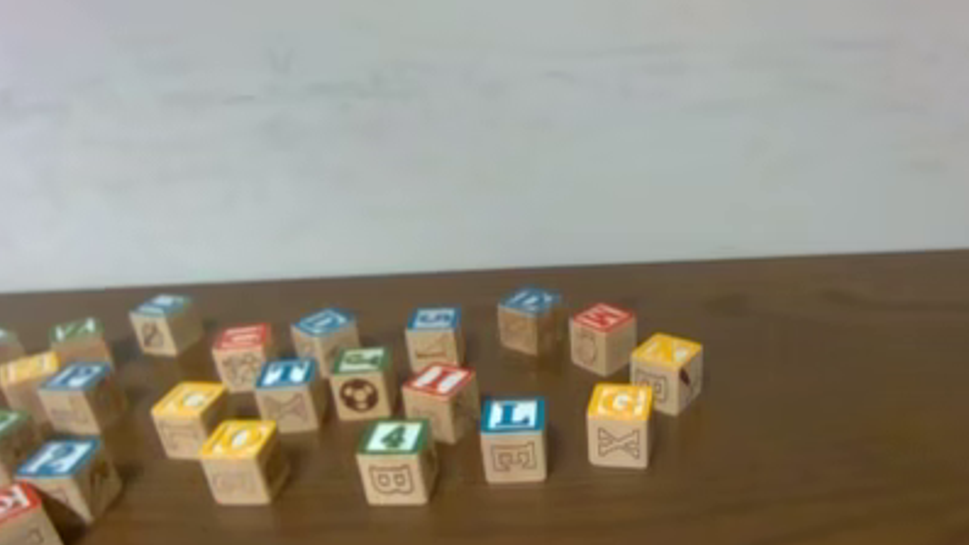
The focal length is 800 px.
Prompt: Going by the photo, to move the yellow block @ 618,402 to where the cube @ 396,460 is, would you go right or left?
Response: left

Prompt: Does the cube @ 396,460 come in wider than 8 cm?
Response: no

